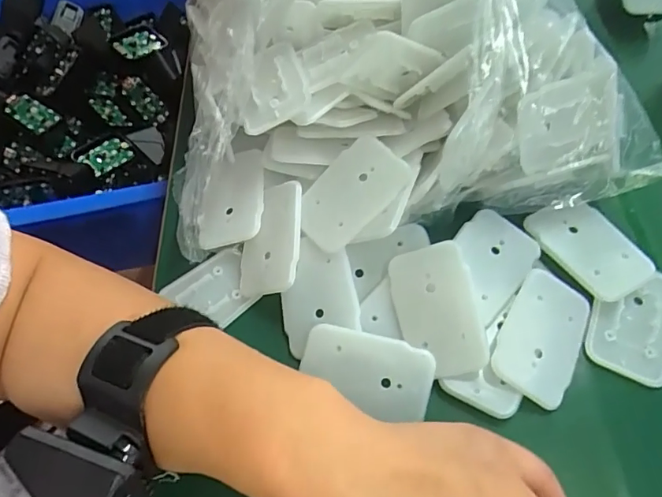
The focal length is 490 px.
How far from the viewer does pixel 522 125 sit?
0.254m

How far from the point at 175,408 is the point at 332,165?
160 millimetres

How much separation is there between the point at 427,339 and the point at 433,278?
1.28 inches

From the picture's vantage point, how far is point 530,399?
0.812 feet

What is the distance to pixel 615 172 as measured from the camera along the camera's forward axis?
277 mm

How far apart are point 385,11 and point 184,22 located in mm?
466

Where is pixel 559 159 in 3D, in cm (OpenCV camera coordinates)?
(12.6, -4.9, 26.7)

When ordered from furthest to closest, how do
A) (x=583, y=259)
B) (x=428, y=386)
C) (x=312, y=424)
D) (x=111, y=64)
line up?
(x=111, y=64)
(x=583, y=259)
(x=428, y=386)
(x=312, y=424)

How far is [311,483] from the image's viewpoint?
0.562ft

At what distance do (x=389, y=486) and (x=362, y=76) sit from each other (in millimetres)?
206

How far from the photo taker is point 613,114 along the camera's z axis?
0.862ft

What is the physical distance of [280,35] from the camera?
0.304 meters

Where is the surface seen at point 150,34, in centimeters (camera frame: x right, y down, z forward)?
(-22.8, -27.0, 61.4)

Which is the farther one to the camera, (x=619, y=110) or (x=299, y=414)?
(x=619, y=110)

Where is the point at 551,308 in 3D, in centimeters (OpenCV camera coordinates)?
(11.9, 3.2, 26.2)

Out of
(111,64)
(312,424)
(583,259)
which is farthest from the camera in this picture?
(111,64)

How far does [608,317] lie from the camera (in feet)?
0.869

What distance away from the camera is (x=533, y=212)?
11.42 inches

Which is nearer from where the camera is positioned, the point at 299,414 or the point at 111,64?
the point at 299,414

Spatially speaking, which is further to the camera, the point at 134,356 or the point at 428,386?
the point at 428,386

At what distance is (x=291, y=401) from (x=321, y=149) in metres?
0.159

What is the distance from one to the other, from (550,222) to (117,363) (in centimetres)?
24.6

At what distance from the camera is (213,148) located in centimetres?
27.6
